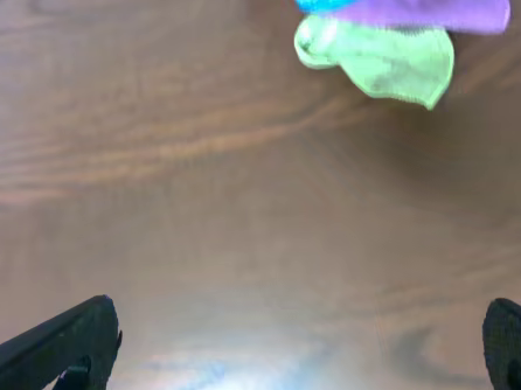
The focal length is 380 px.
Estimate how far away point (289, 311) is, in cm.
30.4
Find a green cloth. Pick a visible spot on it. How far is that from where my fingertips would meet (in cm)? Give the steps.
Where the fingertips would meet: pixel (294, 329), depth ≈ 9.5 cm
Green cloth: pixel (396, 62), depth ≈ 31.4 cm
Ahead = object depth − fingertip depth = 31.4 − 9.5 = 21.9 cm
Right of the fingertips ≈ 8.4 cm
Down from the fingertips ≈ -14.1 cm
Total distance = √(ahead² + right² + down²) = √(21.9² + 8.4² + (-14.1)²) = 27.4 cm
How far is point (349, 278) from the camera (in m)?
0.30
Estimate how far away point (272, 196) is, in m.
0.33
